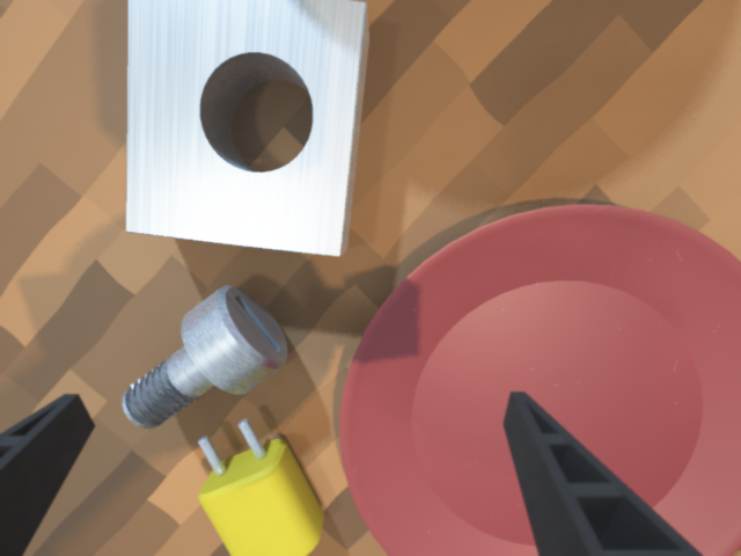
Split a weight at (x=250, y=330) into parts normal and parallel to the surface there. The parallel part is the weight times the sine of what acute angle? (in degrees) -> Approx. 87°
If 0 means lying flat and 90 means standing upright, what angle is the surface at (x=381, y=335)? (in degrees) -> Approx. 21°
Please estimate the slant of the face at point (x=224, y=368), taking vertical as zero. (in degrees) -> Approx. 76°
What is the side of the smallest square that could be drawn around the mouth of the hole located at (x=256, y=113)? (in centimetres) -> Approx. 4 cm
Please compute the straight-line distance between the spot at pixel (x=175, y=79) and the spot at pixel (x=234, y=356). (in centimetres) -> Approx. 9 cm
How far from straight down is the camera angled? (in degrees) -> Approx. 10°
